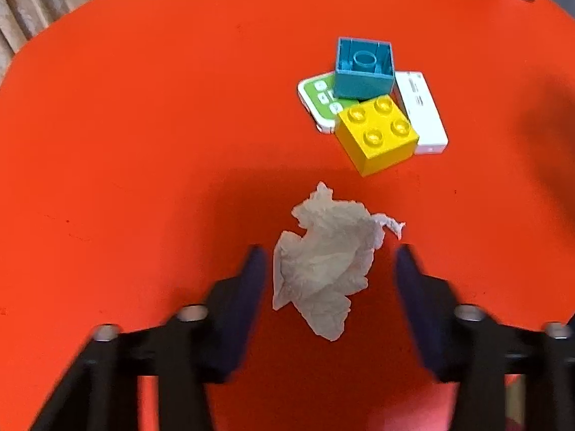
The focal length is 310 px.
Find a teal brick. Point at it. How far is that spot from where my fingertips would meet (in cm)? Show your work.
Where the fingertips would meet: at (330, 258), depth ~ 13.1 cm
Teal brick: at (364, 71), depth ~ 15.9 cm
Forward = object depth - fingertip depth = 15.9 - 13.1 = 2.8 cm
Right of the fingertips ~ 1.8 cm
Down from the fingertips ~ -9.2 cm
Straight-line distance = sqrt(forward**2 + right**2 + down**2) = sqrt(2.8**2 + 1.8**2 + (-9.2)**2) = 9.8 cm
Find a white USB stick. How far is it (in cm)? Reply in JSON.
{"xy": [423, 114], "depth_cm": 16.8}
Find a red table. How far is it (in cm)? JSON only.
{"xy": [152, 89], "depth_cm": 18.1}
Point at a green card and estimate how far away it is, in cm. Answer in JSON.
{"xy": [320, 99], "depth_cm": 17.0}
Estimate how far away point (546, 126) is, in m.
0.184
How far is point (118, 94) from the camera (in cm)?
17.9
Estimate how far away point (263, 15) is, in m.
0.226
